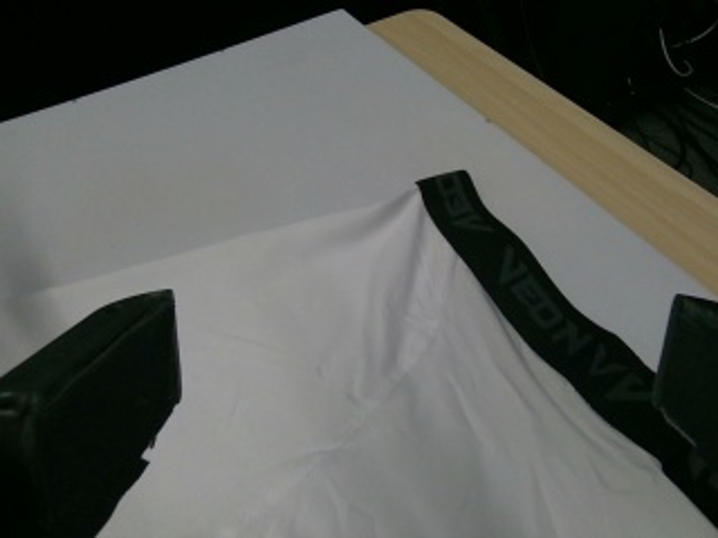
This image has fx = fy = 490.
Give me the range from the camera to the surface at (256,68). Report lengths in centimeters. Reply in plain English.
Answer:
The camera is 40.4 centimeters from the surface at (256,68).
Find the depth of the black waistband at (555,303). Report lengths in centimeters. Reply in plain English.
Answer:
Roughly 25.6 centimeters.
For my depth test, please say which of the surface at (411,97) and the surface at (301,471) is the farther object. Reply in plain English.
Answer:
The surface at (411,97) is farther.
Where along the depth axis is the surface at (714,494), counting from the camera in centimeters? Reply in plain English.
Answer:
Looks like 19.7 centimeters.
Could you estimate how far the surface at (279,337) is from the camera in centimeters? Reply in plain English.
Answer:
That's 25.3 centimeters.
